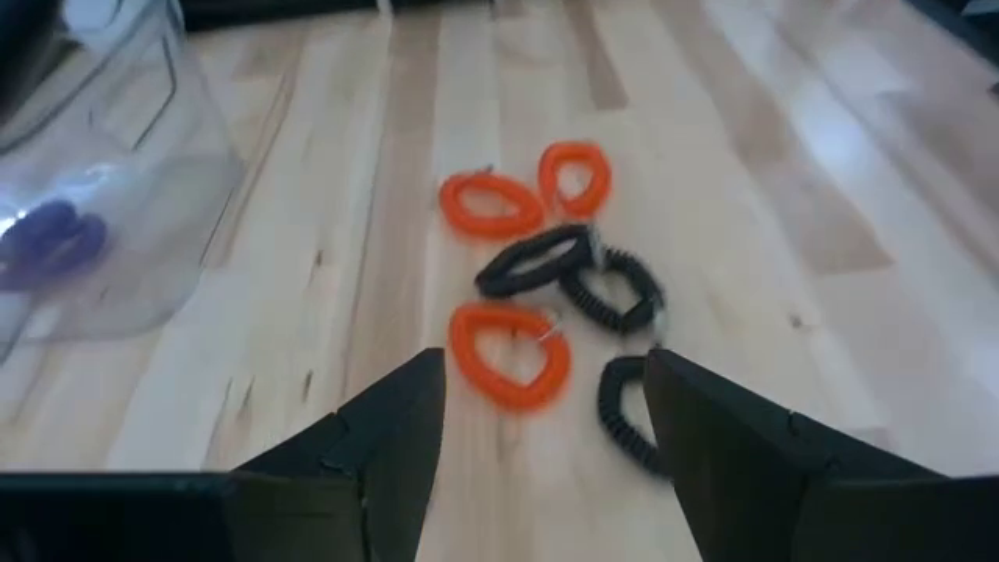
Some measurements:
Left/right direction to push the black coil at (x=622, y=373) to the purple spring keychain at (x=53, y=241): left.
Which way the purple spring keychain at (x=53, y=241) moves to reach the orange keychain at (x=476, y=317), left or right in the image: right.
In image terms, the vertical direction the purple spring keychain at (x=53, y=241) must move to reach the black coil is down.
